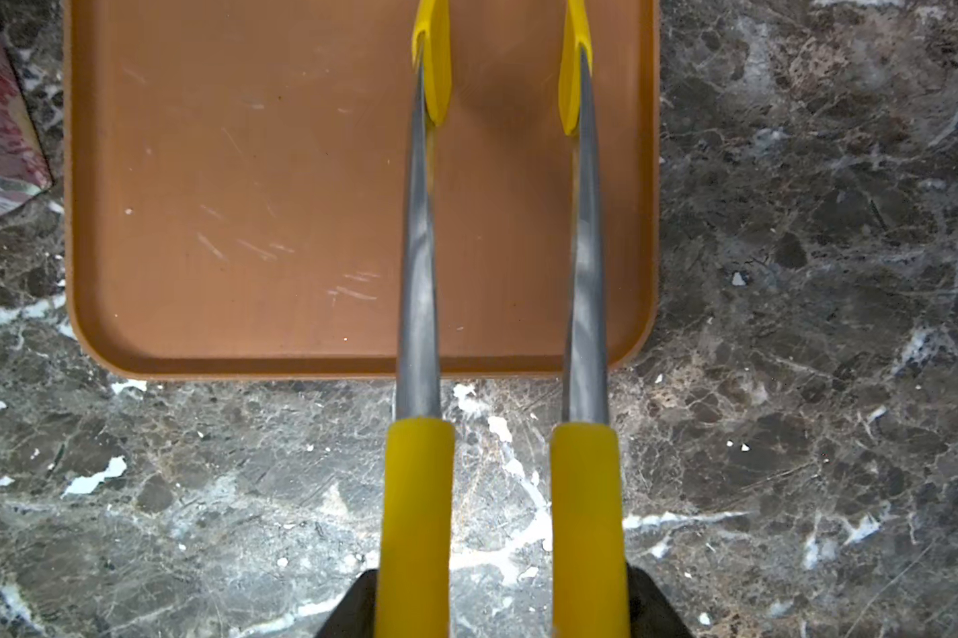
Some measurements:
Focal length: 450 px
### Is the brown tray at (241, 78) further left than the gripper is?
yes

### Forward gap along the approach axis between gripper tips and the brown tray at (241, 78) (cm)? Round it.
18 cm

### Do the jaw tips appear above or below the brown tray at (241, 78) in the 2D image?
below

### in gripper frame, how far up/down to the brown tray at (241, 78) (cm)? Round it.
9 cm up

